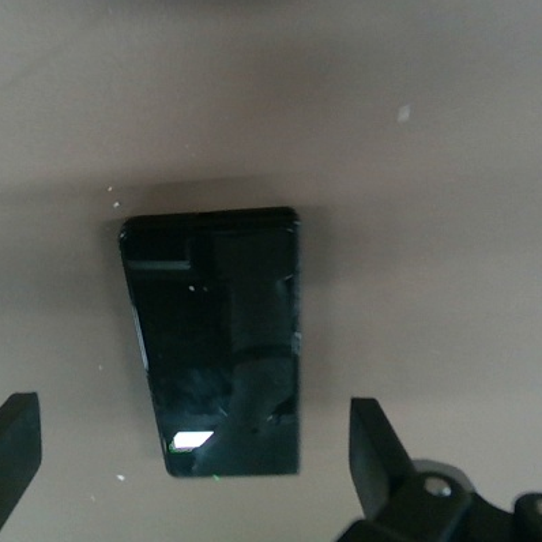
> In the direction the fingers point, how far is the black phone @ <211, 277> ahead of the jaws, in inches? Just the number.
2.1
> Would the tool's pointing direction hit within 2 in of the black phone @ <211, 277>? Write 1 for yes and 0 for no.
1
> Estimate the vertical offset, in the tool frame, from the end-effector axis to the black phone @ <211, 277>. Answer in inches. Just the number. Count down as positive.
-1.2
